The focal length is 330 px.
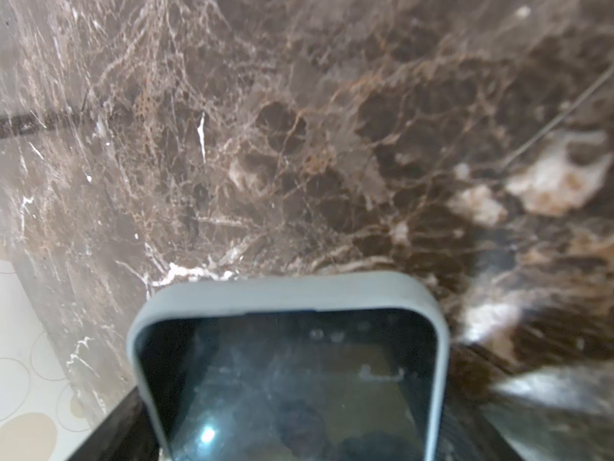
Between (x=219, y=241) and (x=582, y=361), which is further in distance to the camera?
(x=219, y=241)

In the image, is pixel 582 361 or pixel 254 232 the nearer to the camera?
pixel 582 361

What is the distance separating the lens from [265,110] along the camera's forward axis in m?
0.10

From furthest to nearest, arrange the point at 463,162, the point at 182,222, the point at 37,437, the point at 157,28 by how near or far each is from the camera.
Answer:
the point at 37,437 > the point at 182,222 > the point at 157,28 > the point at 463,162

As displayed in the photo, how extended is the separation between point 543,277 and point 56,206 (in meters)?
0.35

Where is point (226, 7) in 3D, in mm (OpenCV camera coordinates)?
(-25, -64, 97)

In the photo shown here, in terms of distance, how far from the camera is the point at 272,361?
0.08m

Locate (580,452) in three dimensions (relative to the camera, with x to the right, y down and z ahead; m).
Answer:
(0.063, 0.047, 0.082)

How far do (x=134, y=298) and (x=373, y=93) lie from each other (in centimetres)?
22.6

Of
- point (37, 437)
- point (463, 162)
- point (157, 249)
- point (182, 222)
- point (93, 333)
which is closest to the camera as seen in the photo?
point (463, 162)

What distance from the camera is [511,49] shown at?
0.200 ft

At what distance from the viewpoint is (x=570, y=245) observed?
0.221 feet

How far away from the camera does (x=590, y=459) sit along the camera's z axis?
0.08 metres

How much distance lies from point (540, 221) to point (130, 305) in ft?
0.86

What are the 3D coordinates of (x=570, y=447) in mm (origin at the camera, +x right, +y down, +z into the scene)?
(61, 47, 83)

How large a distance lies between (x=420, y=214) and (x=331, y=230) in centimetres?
2.8

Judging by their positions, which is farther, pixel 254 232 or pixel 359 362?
pixel 254 232

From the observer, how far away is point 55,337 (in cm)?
55.7

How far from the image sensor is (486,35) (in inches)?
2.45

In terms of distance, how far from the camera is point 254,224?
0.12 m

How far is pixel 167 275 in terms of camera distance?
7.46 inches

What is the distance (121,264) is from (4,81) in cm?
18.5

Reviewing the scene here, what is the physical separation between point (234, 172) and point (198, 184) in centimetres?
2.6
